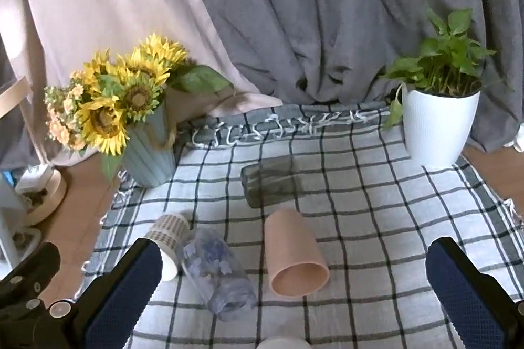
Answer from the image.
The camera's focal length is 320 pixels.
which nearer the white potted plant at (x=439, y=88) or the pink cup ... pink cup
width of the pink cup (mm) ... 67
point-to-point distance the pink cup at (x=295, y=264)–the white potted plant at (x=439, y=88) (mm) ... 368
